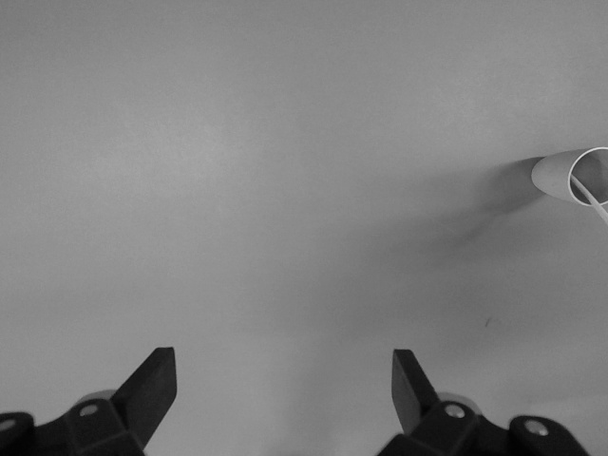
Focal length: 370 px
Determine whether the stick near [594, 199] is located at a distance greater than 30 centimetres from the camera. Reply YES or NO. YES.
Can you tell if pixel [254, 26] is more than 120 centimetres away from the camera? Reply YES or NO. NO.
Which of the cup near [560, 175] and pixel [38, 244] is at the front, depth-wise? cup near [560, 175]
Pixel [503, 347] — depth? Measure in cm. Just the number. 64.1
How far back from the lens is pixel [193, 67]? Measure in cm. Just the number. 55.5
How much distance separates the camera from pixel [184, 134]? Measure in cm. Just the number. 57.4
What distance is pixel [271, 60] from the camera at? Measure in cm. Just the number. 55.2
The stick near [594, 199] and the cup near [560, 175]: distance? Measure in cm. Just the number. 5.3
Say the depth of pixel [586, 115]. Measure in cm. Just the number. 56.5
